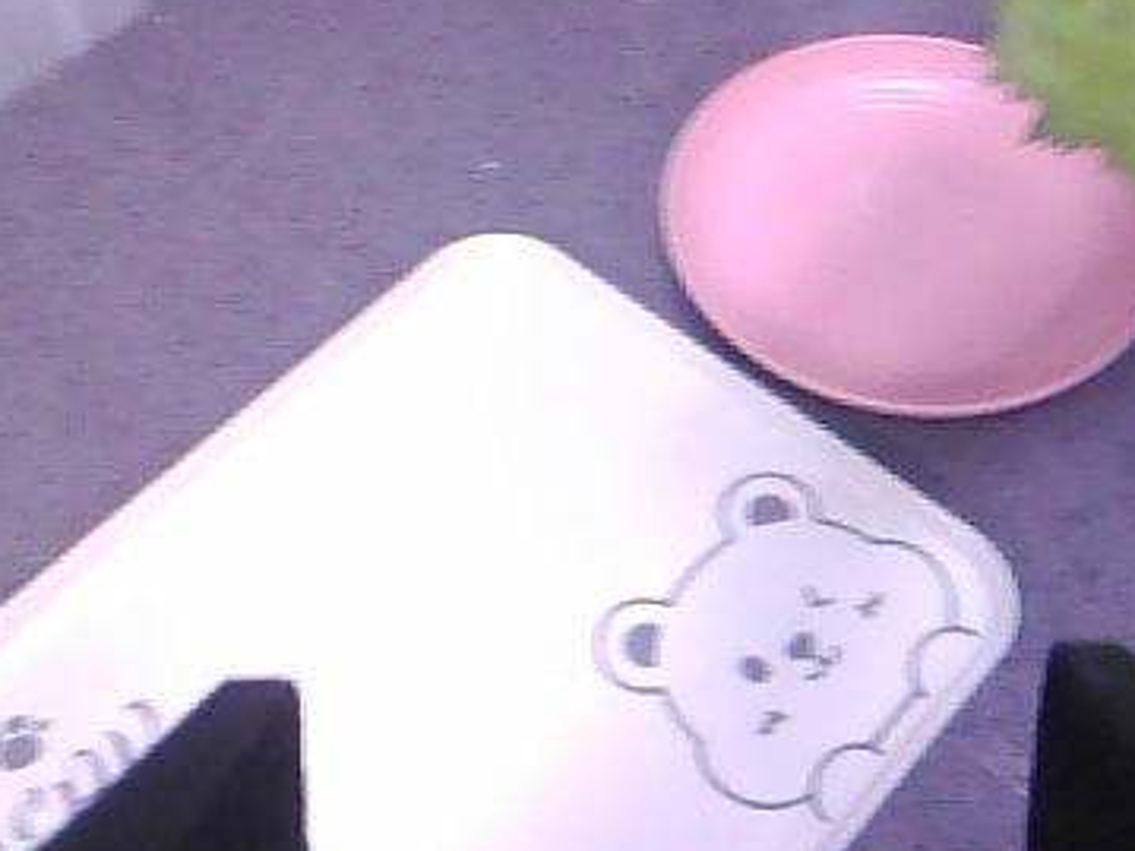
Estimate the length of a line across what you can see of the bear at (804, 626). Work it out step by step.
Physical span ≈ 10.1 cm
Edges: (690, 741), (889, 542)
Span in pixels = √((889 − 690)² + (741 − 542)²) = 281 px
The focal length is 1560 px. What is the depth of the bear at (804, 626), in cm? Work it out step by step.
Distance = focal length × physical span ÷ span in pixels = 1560 × 10.1 ÷ 281 = 56.1 cm
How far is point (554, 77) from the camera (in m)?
0.705
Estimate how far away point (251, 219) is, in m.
0.659
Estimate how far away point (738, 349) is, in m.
0.608
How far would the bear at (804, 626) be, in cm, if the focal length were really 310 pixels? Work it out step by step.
Distance = focal length × physical span ÷ span in pixels = 310 × 10.1 ÷ 281 = 11.1 cm
